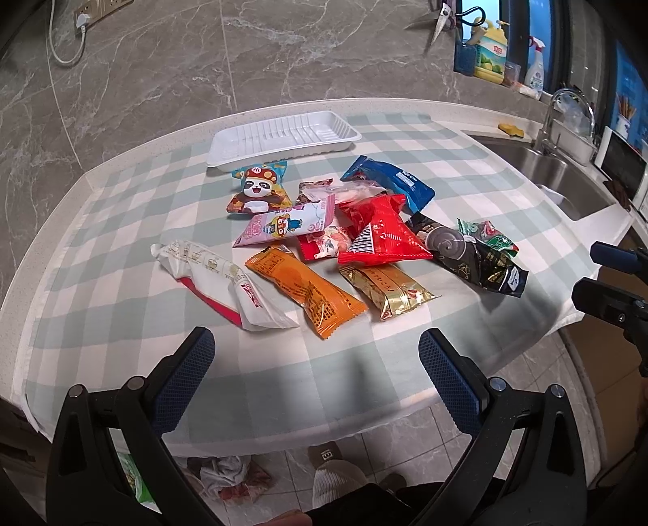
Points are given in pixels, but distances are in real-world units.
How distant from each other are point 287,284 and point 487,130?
0.94 meters

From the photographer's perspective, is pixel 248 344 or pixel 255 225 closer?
pixel 248 344

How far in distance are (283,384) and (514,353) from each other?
8.87 inches

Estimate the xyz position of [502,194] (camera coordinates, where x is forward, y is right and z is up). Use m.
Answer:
(0.344, 0.329, 0.118)

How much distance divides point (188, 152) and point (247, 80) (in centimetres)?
23.1

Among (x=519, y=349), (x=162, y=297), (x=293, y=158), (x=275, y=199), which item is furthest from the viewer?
(x=293, y=158)

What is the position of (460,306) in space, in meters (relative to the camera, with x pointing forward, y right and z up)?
(0.217, 0.143, -0.044)

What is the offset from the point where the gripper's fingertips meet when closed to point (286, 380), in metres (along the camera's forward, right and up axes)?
(0.055, -0.023, -0.060)

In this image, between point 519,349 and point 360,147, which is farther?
point 360,147

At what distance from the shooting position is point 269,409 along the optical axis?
0.554ft

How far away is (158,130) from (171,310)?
545 millimetres

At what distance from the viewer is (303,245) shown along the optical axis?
10.54 inches

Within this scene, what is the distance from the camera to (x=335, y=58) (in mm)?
491

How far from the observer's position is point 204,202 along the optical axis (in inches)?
14.19

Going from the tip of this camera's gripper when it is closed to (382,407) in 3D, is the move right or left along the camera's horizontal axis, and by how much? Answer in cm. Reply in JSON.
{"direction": "right", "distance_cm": 5.2}

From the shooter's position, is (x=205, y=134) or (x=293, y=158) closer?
(x=293, y=158)

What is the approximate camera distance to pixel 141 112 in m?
0.44

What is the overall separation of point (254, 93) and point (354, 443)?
1.18 metres

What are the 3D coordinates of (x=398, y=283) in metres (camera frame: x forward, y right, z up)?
(0.217, 0.074, -0.020)

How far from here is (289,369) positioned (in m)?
0.19

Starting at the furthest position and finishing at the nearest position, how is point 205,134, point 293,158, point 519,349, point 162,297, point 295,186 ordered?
1. point 205,134
2. point 293,158
3. point 295,186
4. point 162,297
5. point 519,349

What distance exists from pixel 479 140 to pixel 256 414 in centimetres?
97.7

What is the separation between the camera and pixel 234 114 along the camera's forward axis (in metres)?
0.54

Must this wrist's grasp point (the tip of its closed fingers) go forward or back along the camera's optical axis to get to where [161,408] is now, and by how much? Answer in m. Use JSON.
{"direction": "back", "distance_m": 0.071}

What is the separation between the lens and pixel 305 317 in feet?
0.73

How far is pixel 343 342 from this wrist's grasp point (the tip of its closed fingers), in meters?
0.09

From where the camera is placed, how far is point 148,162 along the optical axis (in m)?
0.52
